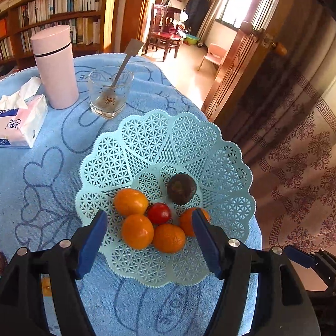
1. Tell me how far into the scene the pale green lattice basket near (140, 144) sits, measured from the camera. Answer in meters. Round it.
0.22 m
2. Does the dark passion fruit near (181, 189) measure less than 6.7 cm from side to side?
Yes
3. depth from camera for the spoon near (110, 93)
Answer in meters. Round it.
0.21 m
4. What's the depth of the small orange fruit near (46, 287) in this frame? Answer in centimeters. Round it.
12 cm
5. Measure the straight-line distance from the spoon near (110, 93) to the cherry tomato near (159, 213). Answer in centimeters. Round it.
18 cm
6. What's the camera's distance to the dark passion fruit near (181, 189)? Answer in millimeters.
193 mm
